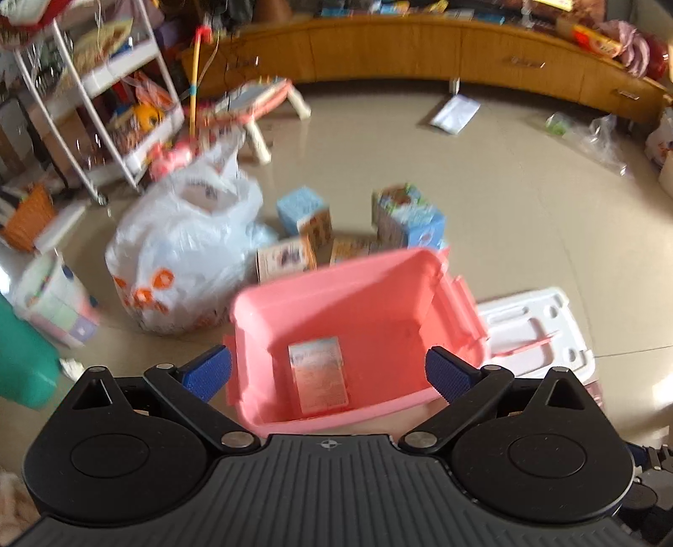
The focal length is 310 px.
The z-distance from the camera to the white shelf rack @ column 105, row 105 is 104.9 cm.
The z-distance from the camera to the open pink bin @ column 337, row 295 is 42.1 cm.
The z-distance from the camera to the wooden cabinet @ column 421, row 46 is 80.7 cm.
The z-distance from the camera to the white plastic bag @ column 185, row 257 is 43.4 cm.
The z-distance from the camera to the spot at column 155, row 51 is 77.9 cm.
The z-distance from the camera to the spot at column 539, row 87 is 79.8 cm.
